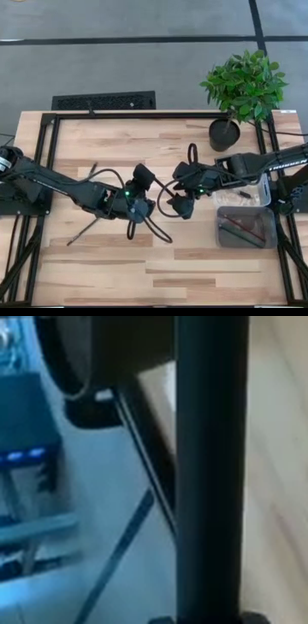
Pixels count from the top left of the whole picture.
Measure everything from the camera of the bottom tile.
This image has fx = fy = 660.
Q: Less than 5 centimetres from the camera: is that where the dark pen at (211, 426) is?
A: Nope
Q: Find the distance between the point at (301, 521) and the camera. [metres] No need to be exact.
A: Around 0.41 metres
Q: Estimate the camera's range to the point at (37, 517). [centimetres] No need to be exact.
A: Around 364 centimetres
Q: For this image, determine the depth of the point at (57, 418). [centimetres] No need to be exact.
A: Around 340 centimetres
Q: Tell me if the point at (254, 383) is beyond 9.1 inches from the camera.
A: Yep
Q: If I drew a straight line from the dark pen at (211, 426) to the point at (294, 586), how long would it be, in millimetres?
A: Around 348 millimetres
